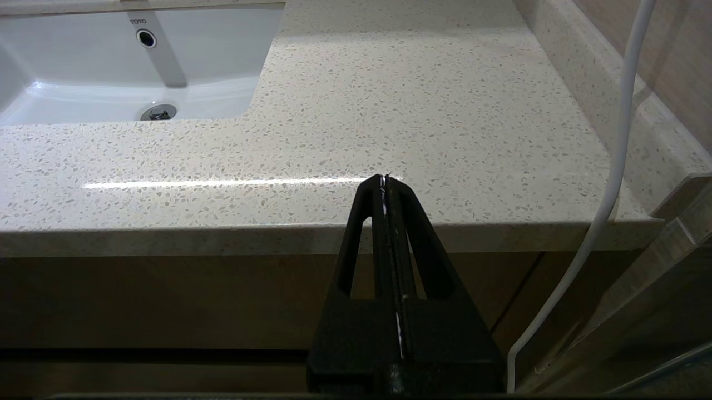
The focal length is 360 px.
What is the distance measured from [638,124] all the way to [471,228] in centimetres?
10.8

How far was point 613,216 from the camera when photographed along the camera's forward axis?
19.0 centimetres

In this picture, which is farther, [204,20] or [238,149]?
[204,20]

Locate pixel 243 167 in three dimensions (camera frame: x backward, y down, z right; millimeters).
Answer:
(-222, -21, -71)

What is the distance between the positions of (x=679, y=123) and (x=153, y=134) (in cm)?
31.4

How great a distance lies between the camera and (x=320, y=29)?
12.90 inches

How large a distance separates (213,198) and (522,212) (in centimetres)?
17.5

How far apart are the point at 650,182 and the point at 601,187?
2.3 centimetres

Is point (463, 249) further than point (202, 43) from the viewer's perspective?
No

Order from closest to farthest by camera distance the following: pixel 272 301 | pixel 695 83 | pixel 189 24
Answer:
1. pixel 695 83
2. pixel 272 301
3. pixel 189 24

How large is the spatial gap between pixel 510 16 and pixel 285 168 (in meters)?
0.27

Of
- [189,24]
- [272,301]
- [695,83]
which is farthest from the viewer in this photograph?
[189,24]

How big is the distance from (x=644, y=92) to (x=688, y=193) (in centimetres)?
6.6

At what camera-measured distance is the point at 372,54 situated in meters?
0.30

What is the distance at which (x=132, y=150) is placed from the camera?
0.769 ft

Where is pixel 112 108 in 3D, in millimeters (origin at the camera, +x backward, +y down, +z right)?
(-457, -120, -317)

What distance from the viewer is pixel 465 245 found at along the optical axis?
0.21 metres

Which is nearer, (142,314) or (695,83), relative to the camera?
(695,83)

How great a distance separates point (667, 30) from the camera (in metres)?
0.19

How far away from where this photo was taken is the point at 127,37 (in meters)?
0.41

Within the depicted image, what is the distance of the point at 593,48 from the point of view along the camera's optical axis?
0.24 meters

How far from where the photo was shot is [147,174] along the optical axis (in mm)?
221

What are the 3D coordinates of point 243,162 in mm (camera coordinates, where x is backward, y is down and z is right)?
(-224, -24, -72)
